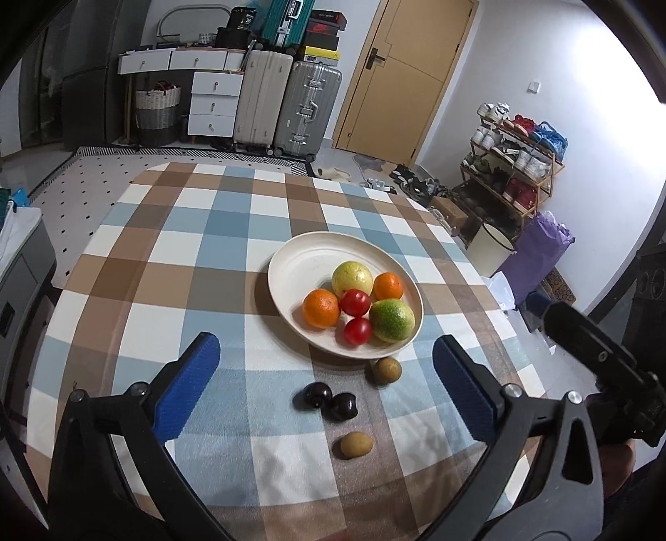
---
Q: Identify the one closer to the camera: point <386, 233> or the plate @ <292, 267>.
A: The plate @ <292, 267>
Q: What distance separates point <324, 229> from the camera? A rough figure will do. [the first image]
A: 0.42m
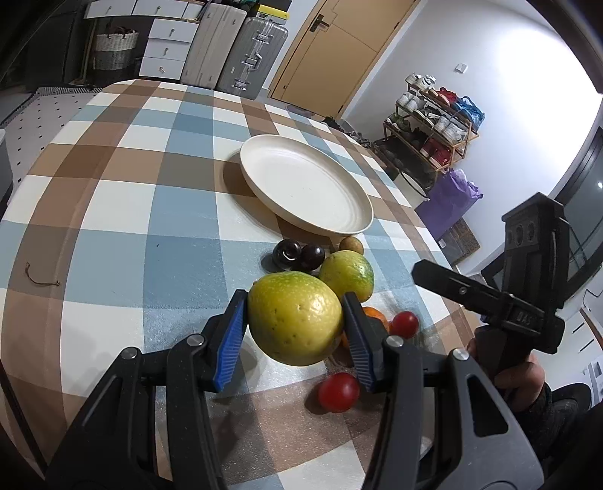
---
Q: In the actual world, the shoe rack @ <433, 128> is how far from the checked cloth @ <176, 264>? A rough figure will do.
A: 1.70m
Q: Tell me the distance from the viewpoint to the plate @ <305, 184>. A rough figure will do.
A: 0.32m
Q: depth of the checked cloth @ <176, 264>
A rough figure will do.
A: 0.16m
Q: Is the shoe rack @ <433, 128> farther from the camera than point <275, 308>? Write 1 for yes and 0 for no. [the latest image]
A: 1
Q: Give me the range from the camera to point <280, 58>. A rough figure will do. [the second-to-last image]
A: 1.25m
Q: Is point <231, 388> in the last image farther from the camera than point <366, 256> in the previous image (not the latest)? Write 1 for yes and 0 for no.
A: 0
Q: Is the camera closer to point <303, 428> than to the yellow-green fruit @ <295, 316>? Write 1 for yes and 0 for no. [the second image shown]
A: 0
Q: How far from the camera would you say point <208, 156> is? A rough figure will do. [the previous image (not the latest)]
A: 1.48m
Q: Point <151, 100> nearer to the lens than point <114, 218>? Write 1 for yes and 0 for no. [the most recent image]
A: 0
